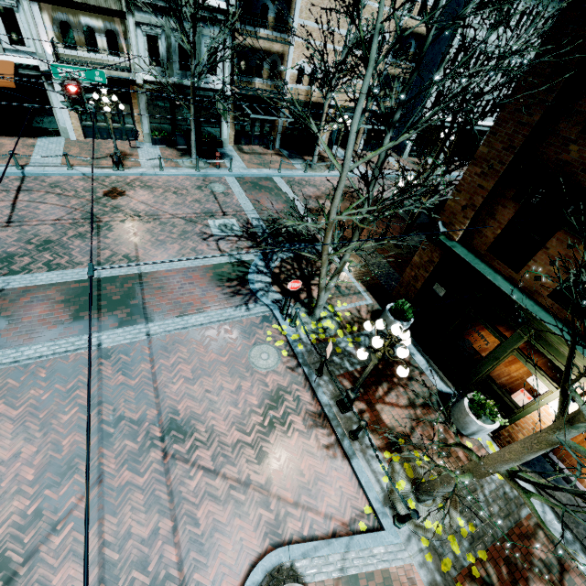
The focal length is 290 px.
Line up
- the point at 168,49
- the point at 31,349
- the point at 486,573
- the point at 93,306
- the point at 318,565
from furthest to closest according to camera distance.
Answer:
1. the point at 168,49
2. the point at 93,306
3. the point at 31,349
4. the point at 486,573
5. the point at 318,565

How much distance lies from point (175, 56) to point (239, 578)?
2293cm

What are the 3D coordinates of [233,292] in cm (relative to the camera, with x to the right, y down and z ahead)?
(-228, -2, 1113)

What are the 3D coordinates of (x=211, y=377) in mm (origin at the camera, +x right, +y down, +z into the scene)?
(-2388, 2468, 8539)

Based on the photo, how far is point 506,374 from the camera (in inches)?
416

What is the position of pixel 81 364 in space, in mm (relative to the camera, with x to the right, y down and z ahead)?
(-5824, 1984, 8086)

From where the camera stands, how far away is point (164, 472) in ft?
22.0

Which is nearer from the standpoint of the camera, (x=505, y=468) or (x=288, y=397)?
(x=505, y=468)

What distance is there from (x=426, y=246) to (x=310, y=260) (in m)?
5.20

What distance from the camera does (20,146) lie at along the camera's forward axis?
617 inches

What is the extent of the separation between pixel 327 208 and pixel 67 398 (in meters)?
15.0

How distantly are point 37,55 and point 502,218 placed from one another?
72.7ft

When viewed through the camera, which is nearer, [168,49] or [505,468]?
[505,468]

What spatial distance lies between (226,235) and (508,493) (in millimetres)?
13236

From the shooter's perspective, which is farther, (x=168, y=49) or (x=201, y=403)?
(x=168, y=49)

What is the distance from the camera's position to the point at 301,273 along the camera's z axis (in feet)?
41.5

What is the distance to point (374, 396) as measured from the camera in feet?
29.4

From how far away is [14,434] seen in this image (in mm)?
6664

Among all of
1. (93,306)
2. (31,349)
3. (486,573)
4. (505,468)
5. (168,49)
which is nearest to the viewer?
(505,468)

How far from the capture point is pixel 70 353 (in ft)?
27.0

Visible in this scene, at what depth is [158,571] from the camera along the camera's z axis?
556 cm

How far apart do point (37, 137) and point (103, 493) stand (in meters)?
19.8

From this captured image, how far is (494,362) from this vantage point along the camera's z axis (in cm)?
829
